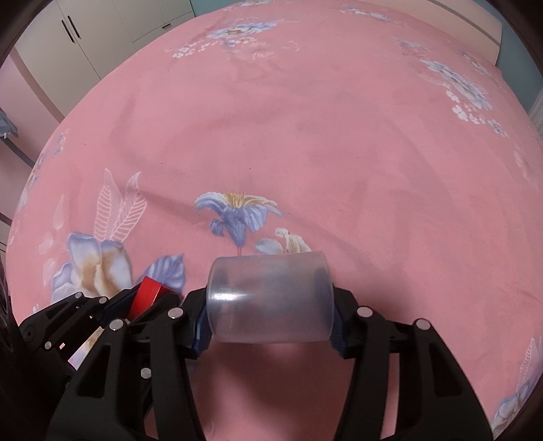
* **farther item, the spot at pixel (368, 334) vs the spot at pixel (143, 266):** the spot at pixel (143, 266)
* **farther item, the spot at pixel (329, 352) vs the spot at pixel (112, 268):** the spot at pixel (112, 268)
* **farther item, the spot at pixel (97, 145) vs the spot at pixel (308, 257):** the spot at pixel (97, 145)
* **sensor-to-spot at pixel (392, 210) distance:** 15.3 cm
